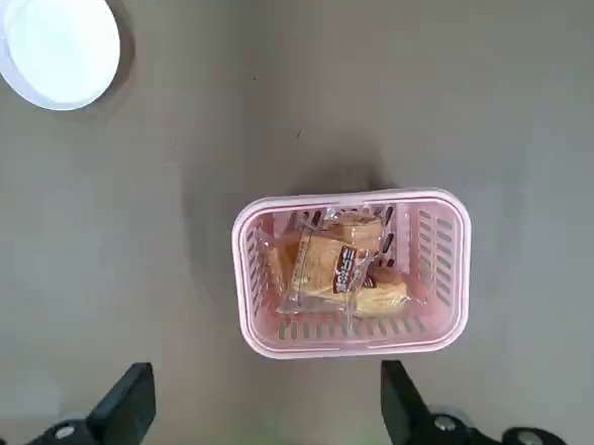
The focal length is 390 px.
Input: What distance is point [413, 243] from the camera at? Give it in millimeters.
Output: 579mm.
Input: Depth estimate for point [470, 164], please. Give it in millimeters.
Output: 580mm.
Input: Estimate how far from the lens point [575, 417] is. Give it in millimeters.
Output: 657mm.
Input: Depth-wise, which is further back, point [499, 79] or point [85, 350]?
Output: Point [85, 350].
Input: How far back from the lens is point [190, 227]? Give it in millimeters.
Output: 608mm.
